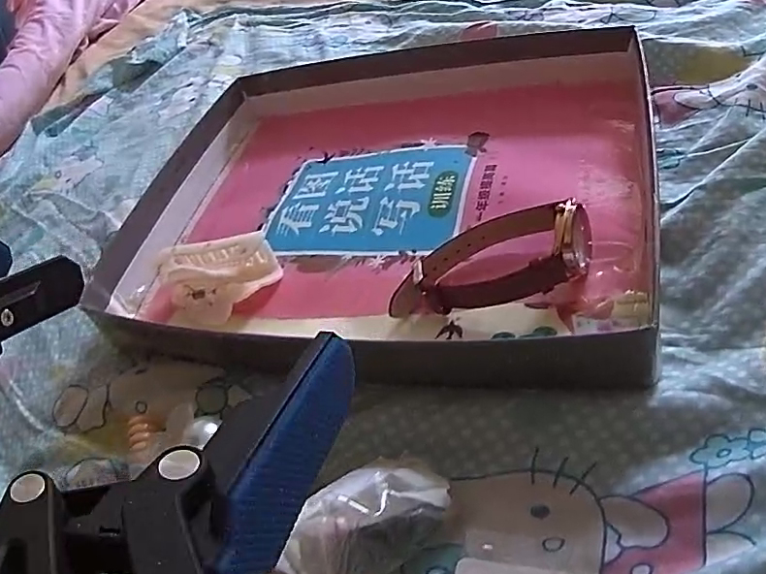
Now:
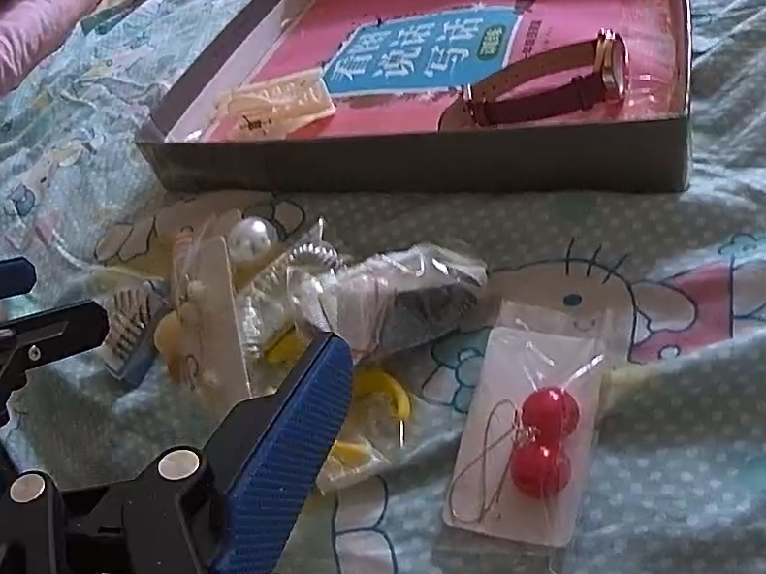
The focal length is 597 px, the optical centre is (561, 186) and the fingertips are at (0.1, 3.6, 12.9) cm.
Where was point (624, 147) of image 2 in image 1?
[588, 356]
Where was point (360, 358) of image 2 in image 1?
out of view
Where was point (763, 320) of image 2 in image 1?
[738, 536]
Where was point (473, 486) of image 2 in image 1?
out of view
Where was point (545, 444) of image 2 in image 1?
out of view
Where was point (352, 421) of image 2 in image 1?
out of view
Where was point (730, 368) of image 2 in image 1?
out of view
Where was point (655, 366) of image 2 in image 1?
out of view
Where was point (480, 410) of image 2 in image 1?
out of view
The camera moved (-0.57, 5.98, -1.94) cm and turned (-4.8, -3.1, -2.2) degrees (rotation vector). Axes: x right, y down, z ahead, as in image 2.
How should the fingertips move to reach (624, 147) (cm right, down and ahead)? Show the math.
Match in image 1: (588, 356)
Lens distortion: small
Corrected for the turn = (588, 356) rotated by (4.8, 3.1, 2.2) degrees = (614, 305)
Parallax in y = 305 − 147 = 158 px
Pixels from centre = 305 − 186 = 119 px
Depth = (focal length × move down − pixels from centre × move ahead) ÷ parallax = (597 × 5.98 − 119 × (-1.94)) ÷ 158 = (3570.06 − (-230.86)) ÷ 158 = 3800.92 ÷ 158 = 24.1 cm
Right of the camera = (x − centre x) × depth ÷ focal length = (624 − 561) × 24.1 ÷ 597 = 2.5 cm
Down from the camera = (y − centre y) × depth ÷ focal length = (147 − 186) × 24.1 ÷ 597 = -1.6 cm
From the fingertips = (right, down, depth) − fingertips = (2.5, -1.6, 24.1) − (0.1, 3.6, 12.9) = (2.4, -5.2, 11.2) cm
Is that point where the fingertips would close? no
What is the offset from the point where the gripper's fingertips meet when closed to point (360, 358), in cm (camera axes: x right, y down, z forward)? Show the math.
Match in image 1: out of view, so can't triangulate
Depth by eye ≈ 17.9 cm
Right of the camera ≈ -6.5 cm
Down from the camera ≈ 5.6 cm
From the fingertips = (right, down, depth) − fingertips = (-6.5, 5.6, 17.9) − (0.1, 3.6, 12.9) = (-6.6, 2.0, 5.0) cm
Is that point where the fingertips would close? no
